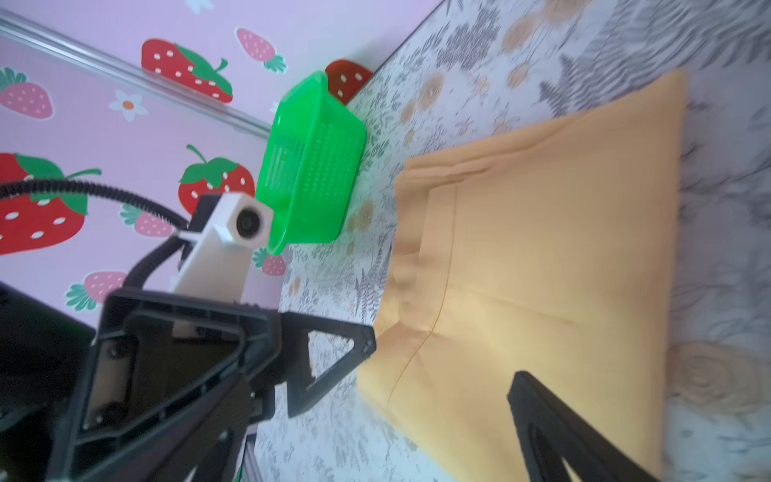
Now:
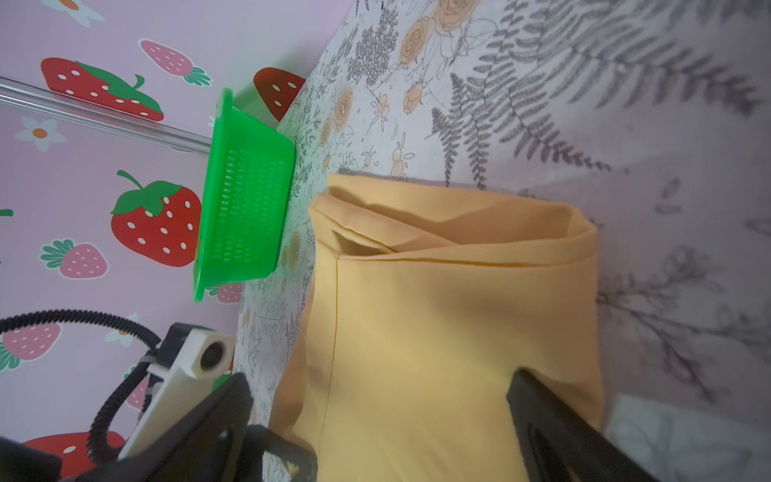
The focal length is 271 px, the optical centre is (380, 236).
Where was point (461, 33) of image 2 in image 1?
[571, 24]
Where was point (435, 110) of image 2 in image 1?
[543, 83]
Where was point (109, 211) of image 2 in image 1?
[177, 180]
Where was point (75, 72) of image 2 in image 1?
[169, 53]
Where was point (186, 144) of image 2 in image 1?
[246, 126]
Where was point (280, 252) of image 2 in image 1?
[346, 221]
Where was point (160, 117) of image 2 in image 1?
[229, 99]
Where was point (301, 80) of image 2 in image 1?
[370, 72]
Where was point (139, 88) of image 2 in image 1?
[219, 71]
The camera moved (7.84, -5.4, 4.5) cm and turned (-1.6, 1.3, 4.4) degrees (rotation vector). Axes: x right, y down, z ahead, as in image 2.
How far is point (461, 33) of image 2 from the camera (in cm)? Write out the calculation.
Same point in image 1: (571, 24)
Lens distortion: small, but non-square pixels can throw off triangulation
Depth: about 15.2 cm
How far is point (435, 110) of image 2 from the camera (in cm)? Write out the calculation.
Same point in image 1: (543, 83)
Lens distortion: small, but non-square pixels can throw off triangulation
Depth: about 16.2 cm
